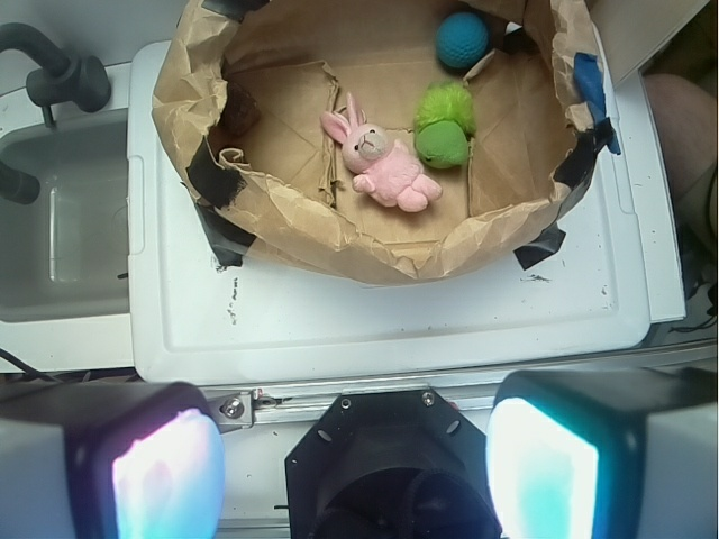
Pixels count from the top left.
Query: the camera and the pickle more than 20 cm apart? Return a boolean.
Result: I'd need a view that shows the pickle, and this one doesn't.
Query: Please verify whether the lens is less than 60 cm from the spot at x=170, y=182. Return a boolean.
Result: true
